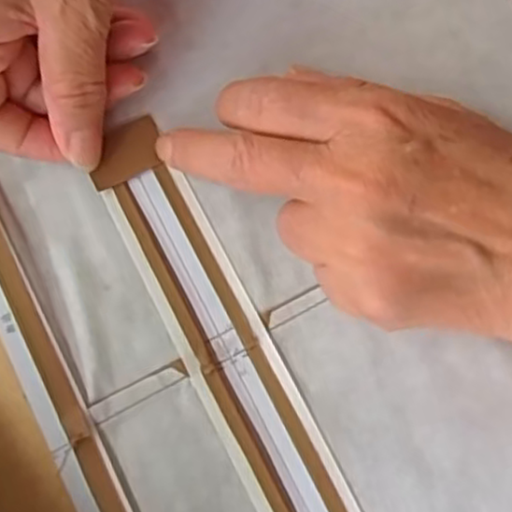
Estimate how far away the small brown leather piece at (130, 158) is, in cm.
28.2
